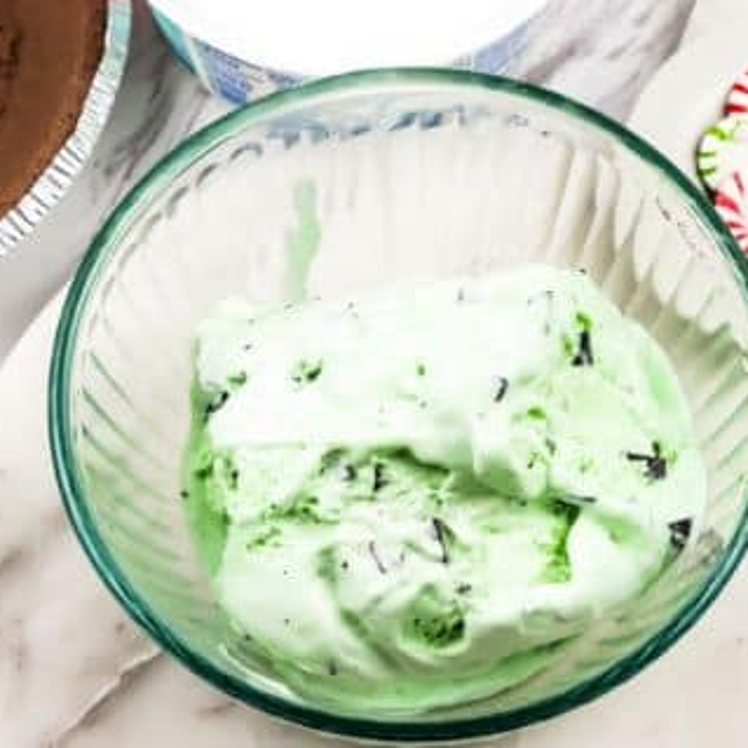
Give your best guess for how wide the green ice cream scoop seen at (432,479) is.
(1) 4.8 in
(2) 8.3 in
1
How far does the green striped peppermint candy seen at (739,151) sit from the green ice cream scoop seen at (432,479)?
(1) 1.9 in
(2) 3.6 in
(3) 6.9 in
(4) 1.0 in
3
